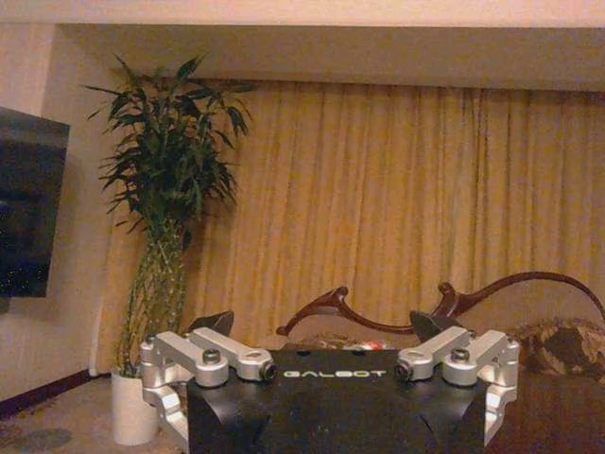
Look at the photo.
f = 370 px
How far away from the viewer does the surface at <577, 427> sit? 1.8 ft
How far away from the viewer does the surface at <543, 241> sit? 8.0 ft
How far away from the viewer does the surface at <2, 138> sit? 5.9 ft
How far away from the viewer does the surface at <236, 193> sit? 8.9 ft
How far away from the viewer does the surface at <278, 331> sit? 6.7 ft
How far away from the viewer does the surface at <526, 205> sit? 8.1 ft
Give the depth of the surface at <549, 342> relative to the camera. 5.4 ft
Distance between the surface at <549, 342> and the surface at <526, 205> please 3.7 ft
